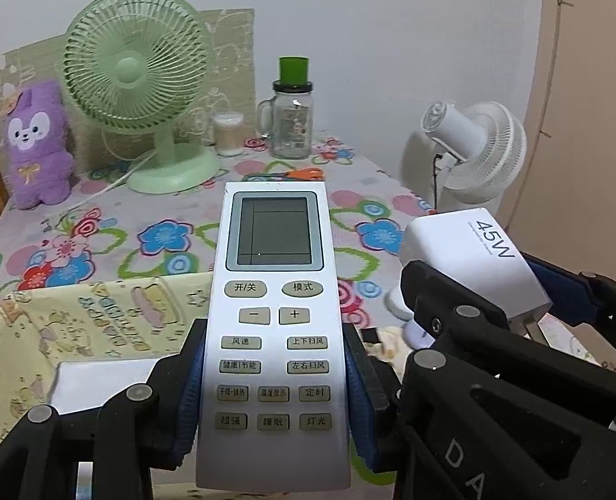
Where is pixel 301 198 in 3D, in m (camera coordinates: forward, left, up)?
(0.143, 0.002, 0.022)

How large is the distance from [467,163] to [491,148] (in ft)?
0.26

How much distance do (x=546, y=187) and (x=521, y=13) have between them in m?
0.65

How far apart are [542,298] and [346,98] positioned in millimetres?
751

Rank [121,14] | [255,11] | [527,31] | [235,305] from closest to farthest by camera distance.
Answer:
1. [235,305]
2. [121,14]
3. [255,11]
4. [527,31]

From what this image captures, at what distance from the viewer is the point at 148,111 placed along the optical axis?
39.9 centimetres

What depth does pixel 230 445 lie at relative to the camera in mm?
85

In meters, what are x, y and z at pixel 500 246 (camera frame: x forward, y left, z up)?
(0.127, -0.081, 0.001)

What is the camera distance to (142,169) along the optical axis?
0.53m

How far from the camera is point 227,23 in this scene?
0.54m

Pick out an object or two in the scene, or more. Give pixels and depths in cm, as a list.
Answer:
- charger [474,258]: 12.3 cm
- green desk fan [138,85]: 36.2 cm
- flowered table [156,239]: 41.7 cm
- white air-conditioner remote [272,290]: 11.4 cm
- yellow patterned box [90,324]: 22.4 cm
- purple plush toy [35,145]: 41.6 cm

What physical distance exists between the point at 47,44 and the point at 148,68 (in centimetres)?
29.6

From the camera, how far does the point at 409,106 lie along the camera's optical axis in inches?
33.50

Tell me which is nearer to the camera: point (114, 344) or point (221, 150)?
point (114, 344)

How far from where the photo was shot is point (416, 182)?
3.393ft

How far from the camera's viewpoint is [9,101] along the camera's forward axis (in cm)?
39.5

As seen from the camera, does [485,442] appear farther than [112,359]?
No

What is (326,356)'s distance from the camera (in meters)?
0.10
